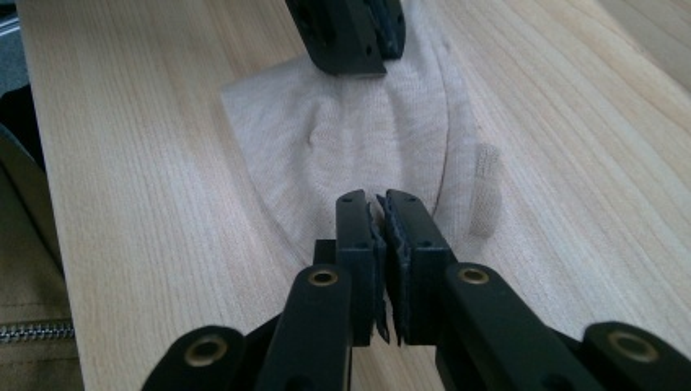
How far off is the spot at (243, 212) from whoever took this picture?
12.9 cm
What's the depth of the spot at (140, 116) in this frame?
14.5 cm
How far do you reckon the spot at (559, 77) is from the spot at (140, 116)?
17.0 cm
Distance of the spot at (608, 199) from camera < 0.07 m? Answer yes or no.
no
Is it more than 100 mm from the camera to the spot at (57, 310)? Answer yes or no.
yes
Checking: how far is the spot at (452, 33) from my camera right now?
14.9 cm
